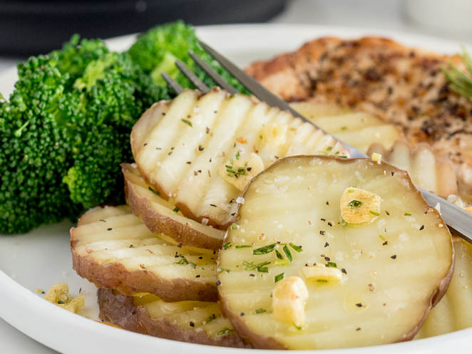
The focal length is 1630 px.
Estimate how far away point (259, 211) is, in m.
0.48
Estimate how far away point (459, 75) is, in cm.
61.4
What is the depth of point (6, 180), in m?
0.54
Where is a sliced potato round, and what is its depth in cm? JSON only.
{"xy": [339, 244], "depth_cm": 46.9}
